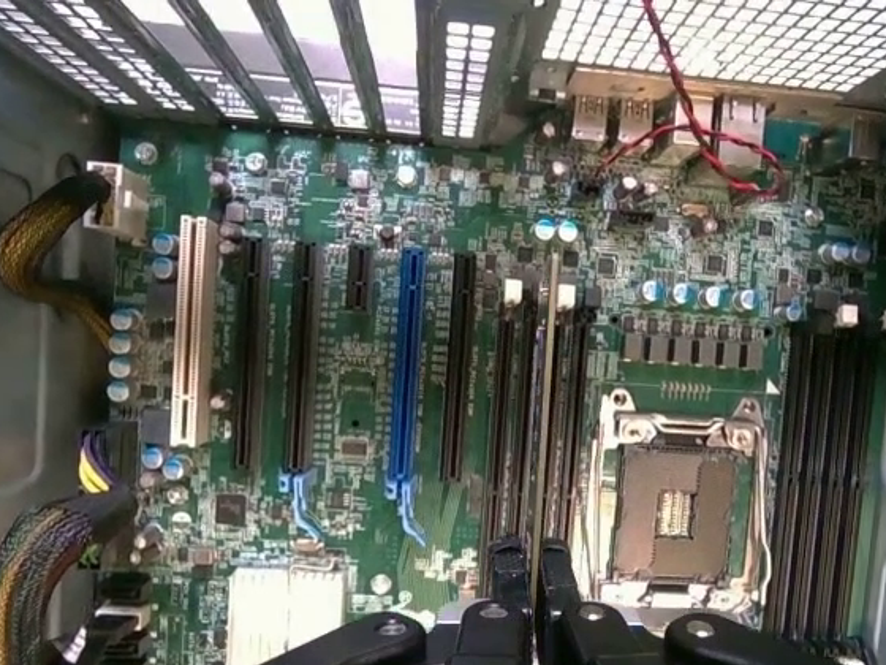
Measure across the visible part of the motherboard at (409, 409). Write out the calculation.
Real size ≈ 27.4 cm
Edges: (112, 412), (785, 407)
Apparent size = √((785 - 112)² + (412 - 407)²) = 673 px
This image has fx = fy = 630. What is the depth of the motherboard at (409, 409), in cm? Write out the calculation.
Distance = focal length × real size / apparent size = 630 × 27.4 / 673 = 25.6 cm
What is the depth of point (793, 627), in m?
0.265
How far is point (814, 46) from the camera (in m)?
0.188
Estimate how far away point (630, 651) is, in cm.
9.7
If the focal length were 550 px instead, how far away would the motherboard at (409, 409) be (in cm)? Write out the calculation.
Distance = focal length × real size / apparent size = 550 × 27.4 / 673 = 22.4 cm
